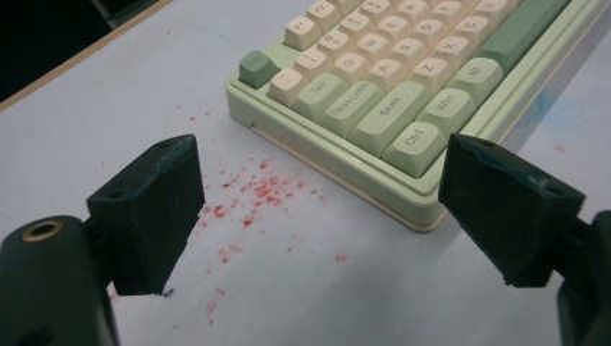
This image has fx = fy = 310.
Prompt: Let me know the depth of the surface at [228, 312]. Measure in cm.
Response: 13.4 cm

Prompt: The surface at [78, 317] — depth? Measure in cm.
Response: 4.6 cm

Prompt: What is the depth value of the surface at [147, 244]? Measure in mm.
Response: 71 mm

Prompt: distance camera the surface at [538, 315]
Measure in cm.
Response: 10.5 cm

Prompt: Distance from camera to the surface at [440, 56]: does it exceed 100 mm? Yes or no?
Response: yes

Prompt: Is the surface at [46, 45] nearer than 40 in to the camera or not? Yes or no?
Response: no

